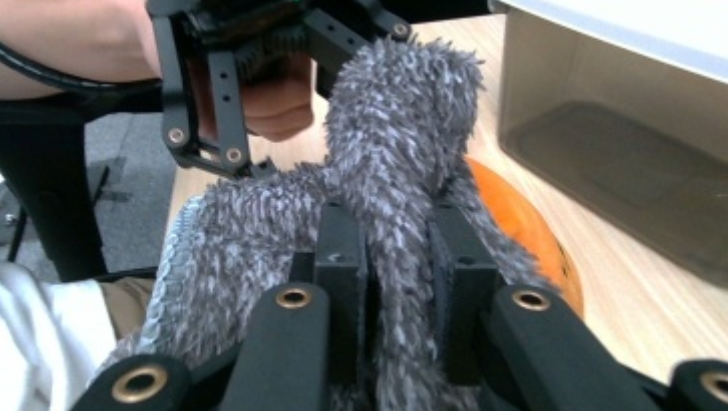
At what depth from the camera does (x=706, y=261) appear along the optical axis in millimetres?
267

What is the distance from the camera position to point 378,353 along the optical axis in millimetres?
79

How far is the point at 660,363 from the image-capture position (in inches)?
9.09

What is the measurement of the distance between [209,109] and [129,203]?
1.318 metres

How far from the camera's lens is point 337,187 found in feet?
0.315

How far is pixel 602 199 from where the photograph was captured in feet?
1.010

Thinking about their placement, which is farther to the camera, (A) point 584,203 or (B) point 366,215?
(A) point 584,203

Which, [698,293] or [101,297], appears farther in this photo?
[101,297]

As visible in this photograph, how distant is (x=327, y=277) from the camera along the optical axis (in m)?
0.071

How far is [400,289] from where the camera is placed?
8.0 centimetres

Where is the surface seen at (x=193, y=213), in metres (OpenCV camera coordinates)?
(-0.040, 0.002, 0.099)

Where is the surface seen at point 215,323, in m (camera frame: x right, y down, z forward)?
(-0.028, 0.022, 0.081)

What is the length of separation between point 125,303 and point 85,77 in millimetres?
179

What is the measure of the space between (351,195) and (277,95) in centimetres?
15.1

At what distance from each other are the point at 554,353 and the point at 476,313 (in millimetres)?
17

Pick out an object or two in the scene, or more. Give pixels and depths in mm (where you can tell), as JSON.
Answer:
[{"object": "orange plush toy", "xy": [518, 227]}, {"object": "grey cloth", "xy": [400, 119], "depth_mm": 98}]

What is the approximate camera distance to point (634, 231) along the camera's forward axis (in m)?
0.292

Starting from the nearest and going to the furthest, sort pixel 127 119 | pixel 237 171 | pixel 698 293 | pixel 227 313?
1. pixel 227 313
2. pixel 237 171
3. pixel 698 293
4. pixel 127 119
